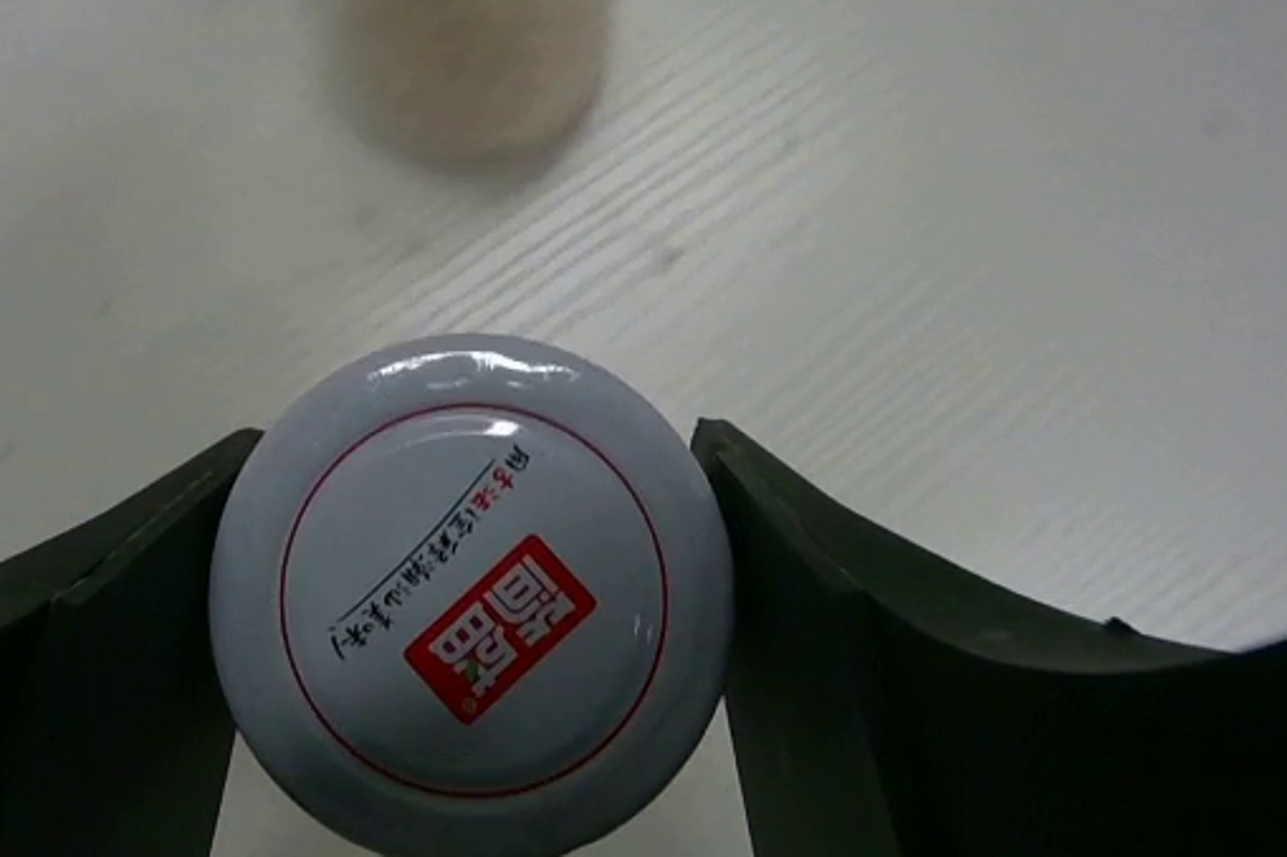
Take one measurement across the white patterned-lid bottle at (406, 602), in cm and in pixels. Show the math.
Physical span ≈ 5.6 cm
Endpoints: (211, 602), (729, 602)
Apparent span = 729 - 211 = 518 px
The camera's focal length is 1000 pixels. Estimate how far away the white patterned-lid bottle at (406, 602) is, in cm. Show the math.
Distance = focal length * physical span / apparent span = 1000 * 5.6 / 518 = 10.8 cm
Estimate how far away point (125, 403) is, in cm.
21.6
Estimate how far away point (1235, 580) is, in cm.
20.0
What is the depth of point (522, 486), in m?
0.104
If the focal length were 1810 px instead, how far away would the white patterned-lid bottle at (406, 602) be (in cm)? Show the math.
Distance = focal length * physical span / apparent span = 1810 * 5.6 / 518 = 19.6 cm
